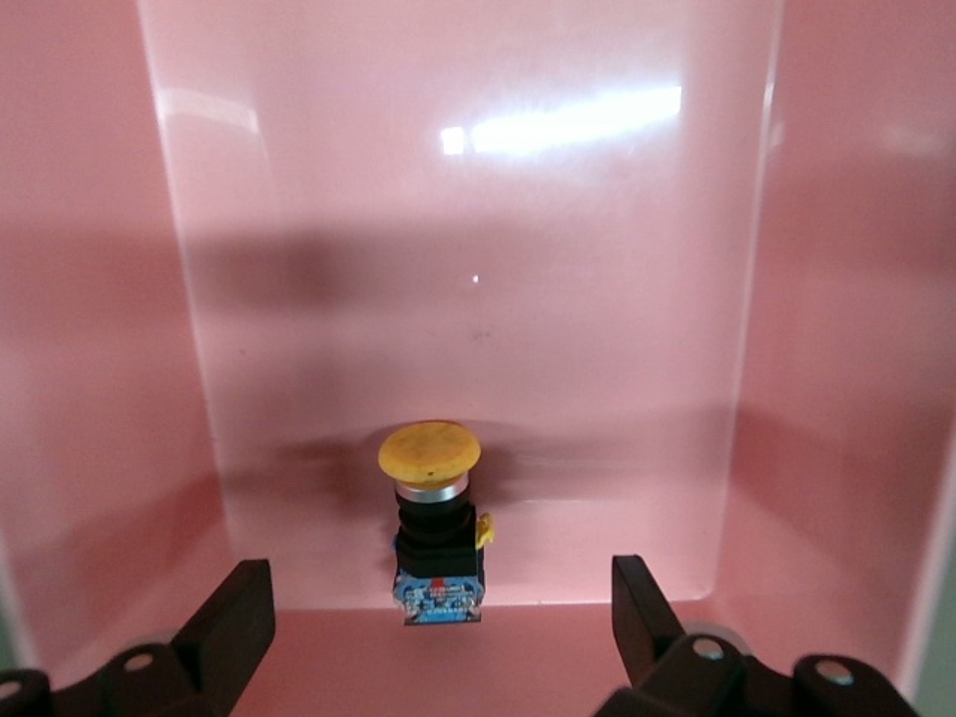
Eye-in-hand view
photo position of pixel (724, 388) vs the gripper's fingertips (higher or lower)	Higher
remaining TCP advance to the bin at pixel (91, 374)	23 mm
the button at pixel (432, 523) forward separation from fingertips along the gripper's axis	54 mm
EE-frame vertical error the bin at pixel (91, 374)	53 mm up
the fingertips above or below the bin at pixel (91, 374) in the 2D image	Below
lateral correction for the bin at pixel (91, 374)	Left
